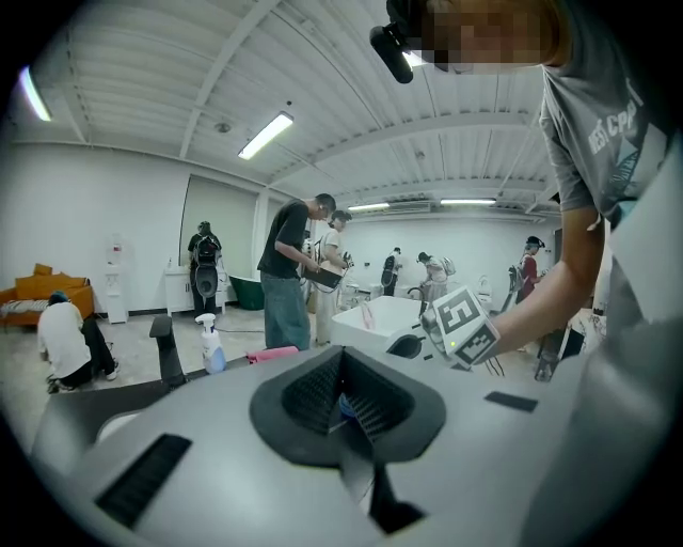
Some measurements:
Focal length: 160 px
Tell which is farther away: the point at 440,223 or the point at 355,168. the point at 440,223
is the point at 454,354 further away than 0.3m from cam
Answer yes or no. no
Find out if the point at 348,172 is farther than 6m from the camera
Answer yes or no. no
Which sits closer to the camera, the point at 216,166 or the point at 446,359, in this frame? the point at 446,359
Estimate depth: the point at 320,126. No need to be exact. about 1.8m
Estimate the real-world distance between the point at 454,354 and the point at 320,126. No need to be exact. about 2.7m
What distance separates the point at 216,166 from the point at 446,359? No need to be exact. about 4.0m
